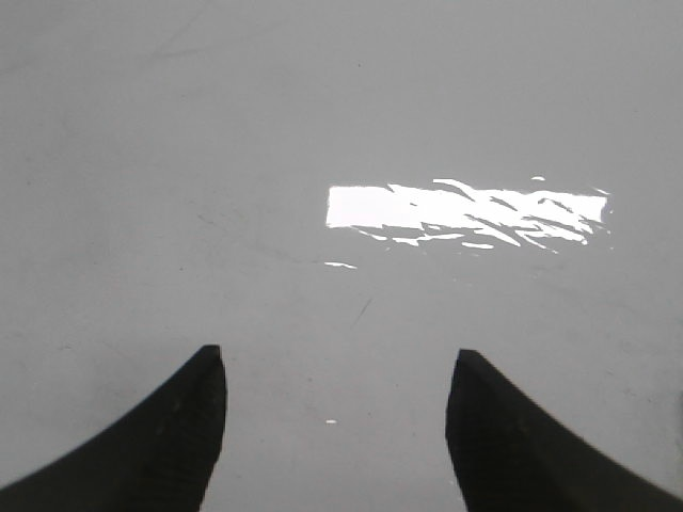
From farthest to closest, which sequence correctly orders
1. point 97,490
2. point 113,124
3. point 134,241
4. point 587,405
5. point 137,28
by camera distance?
point 137,28 → point 113,124 → point 134,241 → point 587,405 → point 97,490

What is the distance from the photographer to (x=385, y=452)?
22.8cm

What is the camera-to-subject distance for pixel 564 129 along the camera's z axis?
293 millimetres

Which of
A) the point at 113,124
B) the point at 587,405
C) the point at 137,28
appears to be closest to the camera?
the point at 587,405

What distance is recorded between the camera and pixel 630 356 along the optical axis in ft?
0.810

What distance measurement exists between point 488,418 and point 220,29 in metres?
0.279

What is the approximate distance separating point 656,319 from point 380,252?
0.446 feet

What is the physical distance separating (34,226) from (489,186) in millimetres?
229

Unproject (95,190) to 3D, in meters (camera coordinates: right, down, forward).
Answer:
(-0.123, -0.022, 0.266)

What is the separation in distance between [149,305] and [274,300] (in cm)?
5.8

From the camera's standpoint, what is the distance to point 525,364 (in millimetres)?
244

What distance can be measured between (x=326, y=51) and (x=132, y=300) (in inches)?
6.76

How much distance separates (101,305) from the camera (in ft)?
0.805

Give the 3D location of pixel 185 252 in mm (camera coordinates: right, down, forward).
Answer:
(-76, 9, 256)

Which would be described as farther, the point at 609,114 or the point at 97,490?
the point at 609,114

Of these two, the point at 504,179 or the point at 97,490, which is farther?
the point at 504,179

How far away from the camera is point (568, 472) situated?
7.0cm

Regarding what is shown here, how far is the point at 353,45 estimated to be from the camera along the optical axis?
1.006 ft

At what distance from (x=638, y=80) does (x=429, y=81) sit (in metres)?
0.122

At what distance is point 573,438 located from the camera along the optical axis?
80 millimetres

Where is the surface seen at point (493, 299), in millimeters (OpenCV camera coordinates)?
(73, 31, 255)

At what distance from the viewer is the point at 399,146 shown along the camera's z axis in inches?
11.18
